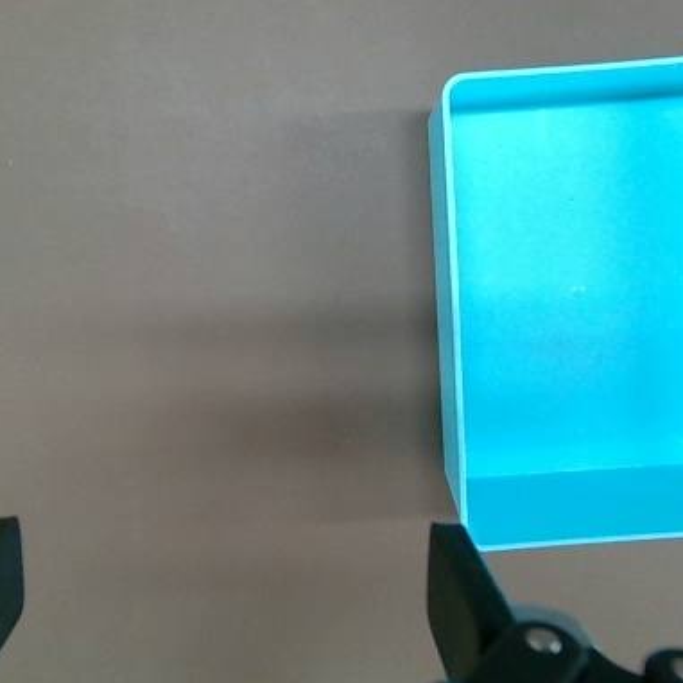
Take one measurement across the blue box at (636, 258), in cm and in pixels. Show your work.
Physical size: about 31.8 cm
Edges: (627, 63), (649, 536)
Size in the image = sqrt((649 - 627)^2 + (536 - 63)^2) = 474 px
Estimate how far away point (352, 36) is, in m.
0.53
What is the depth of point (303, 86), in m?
0.54
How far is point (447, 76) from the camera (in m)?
0.53
